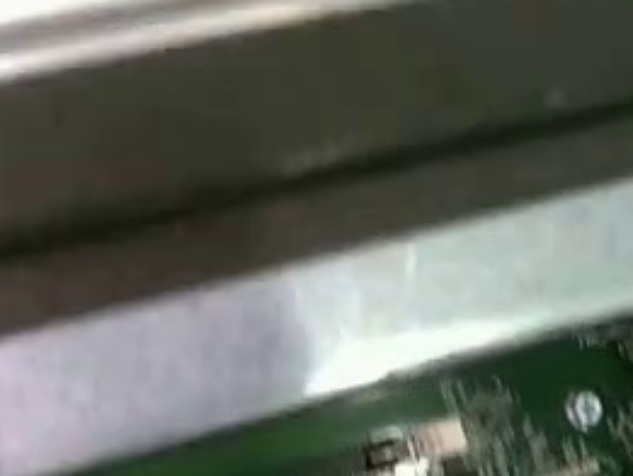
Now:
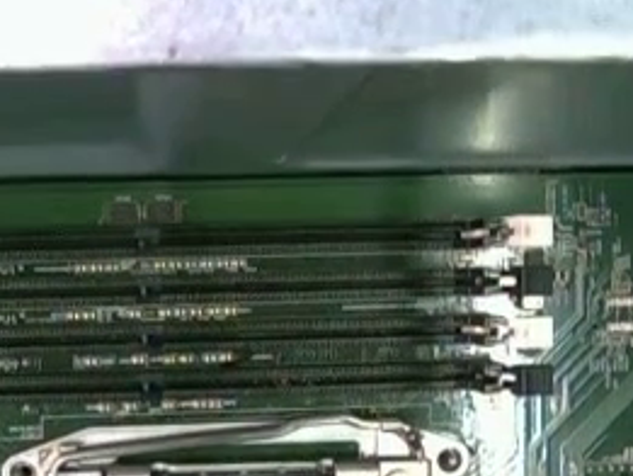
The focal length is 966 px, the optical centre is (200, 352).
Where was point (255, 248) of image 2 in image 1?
out of view
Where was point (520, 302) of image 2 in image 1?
out of view
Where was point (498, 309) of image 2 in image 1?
out of view
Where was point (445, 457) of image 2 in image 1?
out of view
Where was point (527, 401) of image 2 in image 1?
out of view
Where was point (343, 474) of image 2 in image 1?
out of view
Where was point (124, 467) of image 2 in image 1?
out of view
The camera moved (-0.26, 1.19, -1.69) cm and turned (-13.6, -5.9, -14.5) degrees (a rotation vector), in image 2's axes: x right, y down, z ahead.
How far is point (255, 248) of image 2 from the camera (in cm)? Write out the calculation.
In image 1: out of view, so can't triangulate
Depth by eye ≈ 20.9 cm
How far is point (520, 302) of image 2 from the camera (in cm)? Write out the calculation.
In image 1: out of view, so can't triangulate
Depth by eye ≈ 20.6 cm
